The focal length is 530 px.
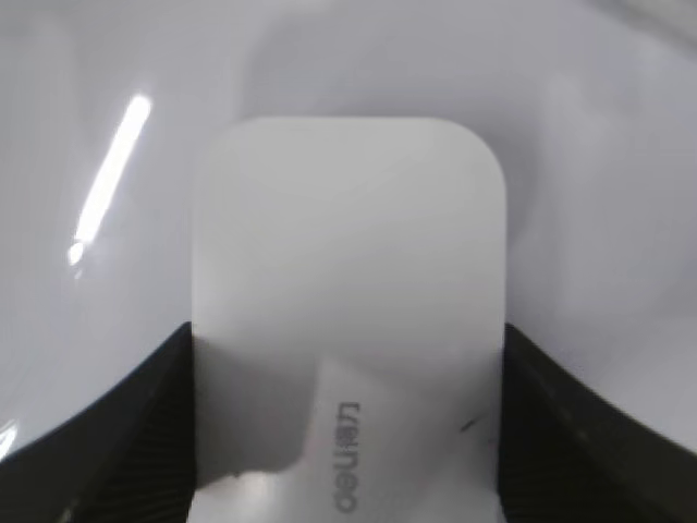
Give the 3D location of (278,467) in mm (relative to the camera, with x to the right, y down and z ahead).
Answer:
(-14, 44, 104)

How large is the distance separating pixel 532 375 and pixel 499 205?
32 mm

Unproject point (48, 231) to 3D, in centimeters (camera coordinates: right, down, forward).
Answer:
(-8.5, -0.3, 15.2)

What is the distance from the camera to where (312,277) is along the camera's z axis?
103 mm

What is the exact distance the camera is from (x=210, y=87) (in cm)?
13.8

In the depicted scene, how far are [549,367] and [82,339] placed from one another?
129 millimetres

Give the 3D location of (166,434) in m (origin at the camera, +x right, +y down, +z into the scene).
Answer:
(-0.031, 0.032, 0.089)

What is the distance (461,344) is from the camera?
103 mm

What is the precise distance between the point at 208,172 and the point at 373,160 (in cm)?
3.2

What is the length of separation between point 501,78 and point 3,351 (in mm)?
160

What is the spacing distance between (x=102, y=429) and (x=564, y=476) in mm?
67

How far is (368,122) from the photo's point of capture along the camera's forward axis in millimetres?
102

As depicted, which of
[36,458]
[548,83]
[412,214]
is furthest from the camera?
[548,83]

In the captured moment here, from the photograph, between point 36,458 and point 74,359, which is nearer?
point 36,458

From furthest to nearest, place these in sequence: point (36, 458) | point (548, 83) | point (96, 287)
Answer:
point (96, 287)
point (548, 83)
point (36, 458)

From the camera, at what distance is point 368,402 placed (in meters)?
0.10

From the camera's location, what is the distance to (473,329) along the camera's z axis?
103 mm

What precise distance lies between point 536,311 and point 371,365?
0.05m

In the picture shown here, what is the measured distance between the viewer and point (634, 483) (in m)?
0.06

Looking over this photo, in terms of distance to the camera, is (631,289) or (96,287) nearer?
(631,289)

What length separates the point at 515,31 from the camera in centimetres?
12.5

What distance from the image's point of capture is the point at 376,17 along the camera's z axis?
12.9 cm

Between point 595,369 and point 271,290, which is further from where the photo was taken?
point 595,369
